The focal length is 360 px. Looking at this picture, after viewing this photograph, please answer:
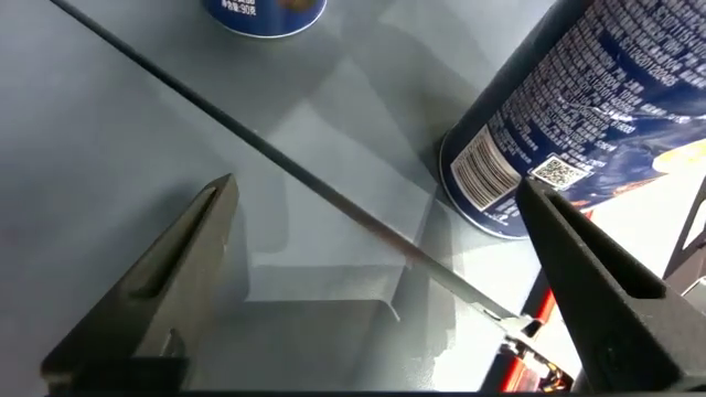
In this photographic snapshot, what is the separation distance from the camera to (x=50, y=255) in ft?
0.469

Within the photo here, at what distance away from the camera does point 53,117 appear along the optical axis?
16.3 centimetres

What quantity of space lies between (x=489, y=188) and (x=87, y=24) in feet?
0.692

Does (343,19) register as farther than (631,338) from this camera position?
Yes

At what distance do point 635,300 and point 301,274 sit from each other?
11.1cm

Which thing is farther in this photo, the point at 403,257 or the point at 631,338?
the point at 403,257

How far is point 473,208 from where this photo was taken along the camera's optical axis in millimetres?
160

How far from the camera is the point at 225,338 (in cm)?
14.1

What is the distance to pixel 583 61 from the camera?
0.312 ft

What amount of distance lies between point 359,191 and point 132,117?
110mm

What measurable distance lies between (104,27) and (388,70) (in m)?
0.146

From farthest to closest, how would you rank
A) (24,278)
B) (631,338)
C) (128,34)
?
(128,34)
(24,278)
(631,338)

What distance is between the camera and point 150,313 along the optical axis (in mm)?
72

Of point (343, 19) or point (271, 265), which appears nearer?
point (271, 265)

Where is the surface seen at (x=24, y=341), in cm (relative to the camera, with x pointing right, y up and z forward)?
(-11.8, -4.8, 13.2)

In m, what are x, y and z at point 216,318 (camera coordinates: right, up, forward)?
(-0.053, -0.044, 0.143)

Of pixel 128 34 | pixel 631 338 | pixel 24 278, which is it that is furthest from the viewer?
pixel 128 34

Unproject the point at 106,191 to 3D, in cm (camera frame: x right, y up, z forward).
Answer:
(-10.4, 0.7, 15.4)

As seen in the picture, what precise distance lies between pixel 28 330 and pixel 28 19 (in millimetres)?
150

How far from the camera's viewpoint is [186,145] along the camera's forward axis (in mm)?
166

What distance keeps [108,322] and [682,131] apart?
140mm

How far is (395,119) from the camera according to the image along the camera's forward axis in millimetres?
184

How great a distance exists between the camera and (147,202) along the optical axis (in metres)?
0.155
